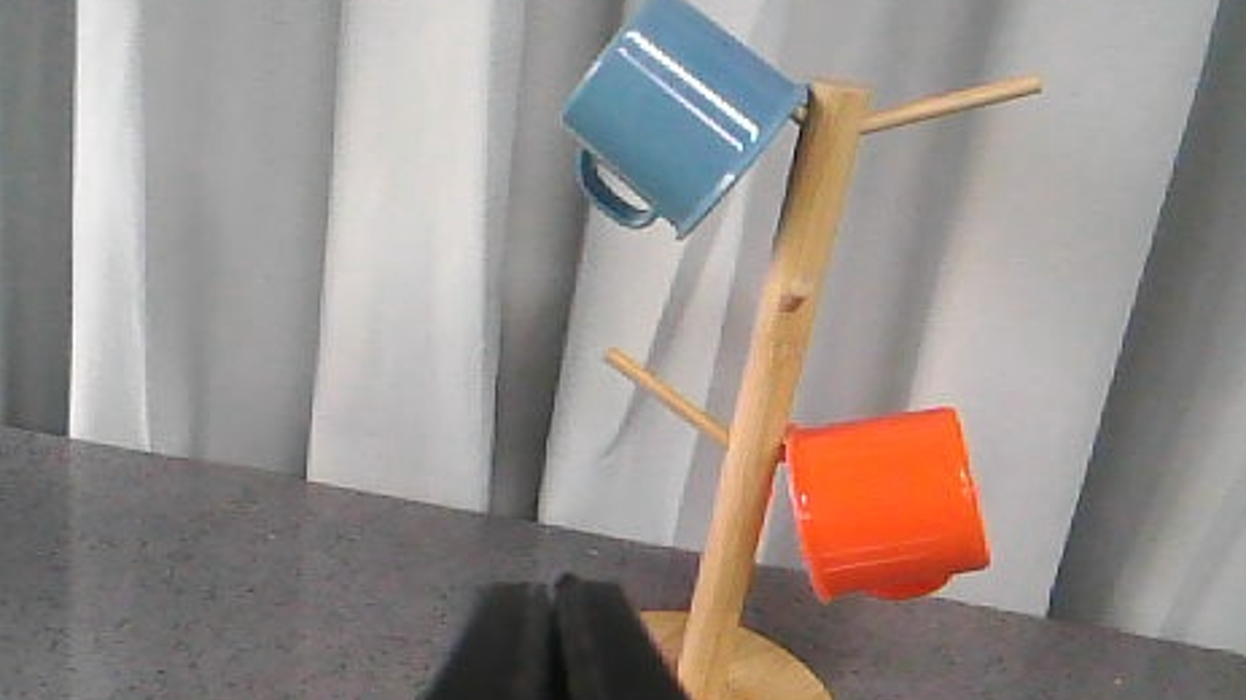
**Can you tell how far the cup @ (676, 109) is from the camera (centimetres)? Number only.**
47

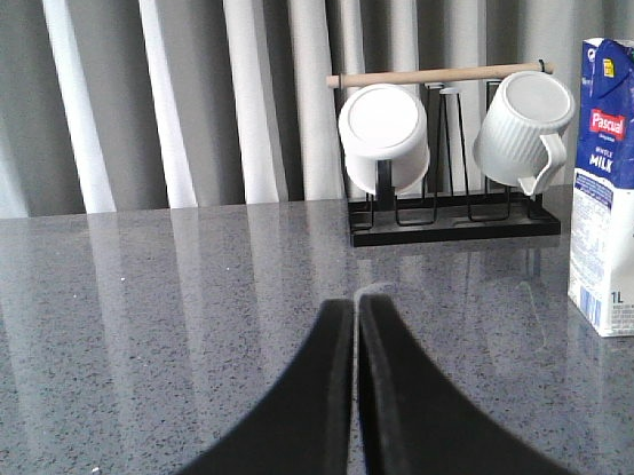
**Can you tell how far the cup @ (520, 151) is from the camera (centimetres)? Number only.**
55

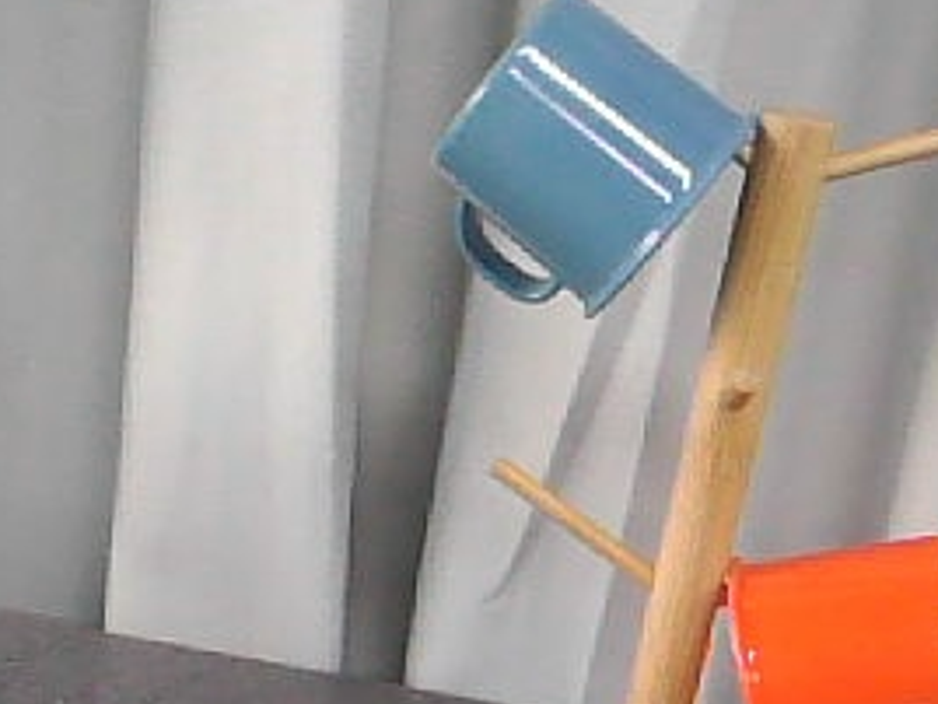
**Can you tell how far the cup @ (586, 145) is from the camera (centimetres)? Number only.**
47

